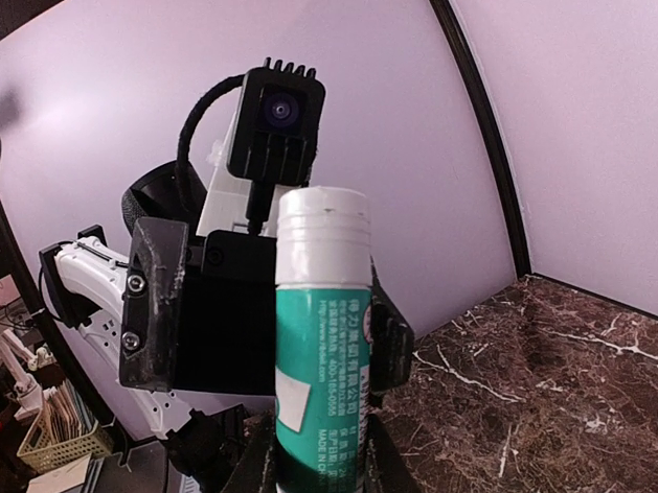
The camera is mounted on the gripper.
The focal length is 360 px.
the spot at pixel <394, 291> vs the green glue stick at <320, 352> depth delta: 0.630 meters
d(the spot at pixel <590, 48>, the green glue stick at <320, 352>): 0.617 meters
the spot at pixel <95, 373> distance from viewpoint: 0.599 meters
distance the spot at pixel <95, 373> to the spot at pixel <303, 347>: 0.743 meters
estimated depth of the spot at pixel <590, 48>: 0.397 meters
